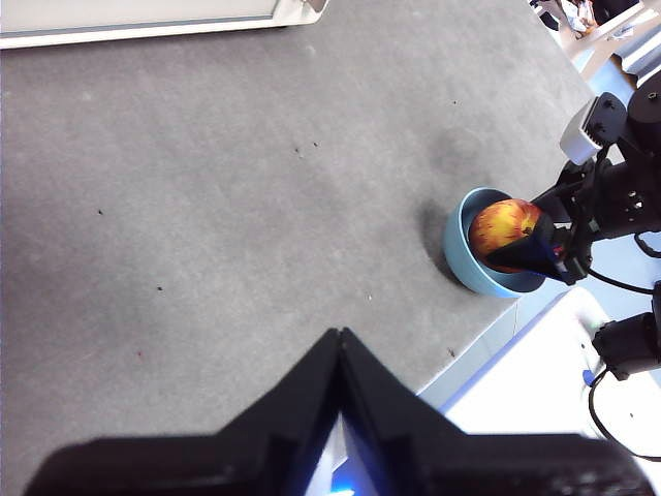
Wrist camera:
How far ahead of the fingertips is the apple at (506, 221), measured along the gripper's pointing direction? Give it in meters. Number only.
0.340

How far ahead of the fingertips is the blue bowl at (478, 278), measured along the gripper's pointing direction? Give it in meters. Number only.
0.316

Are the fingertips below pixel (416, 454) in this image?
no

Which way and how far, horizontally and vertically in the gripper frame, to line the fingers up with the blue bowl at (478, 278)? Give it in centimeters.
right 13.7, down 11.7

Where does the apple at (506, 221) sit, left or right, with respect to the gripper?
right

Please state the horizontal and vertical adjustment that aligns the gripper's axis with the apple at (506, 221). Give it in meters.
right 0.165, down 0.067

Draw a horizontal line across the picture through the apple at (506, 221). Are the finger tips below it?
yes

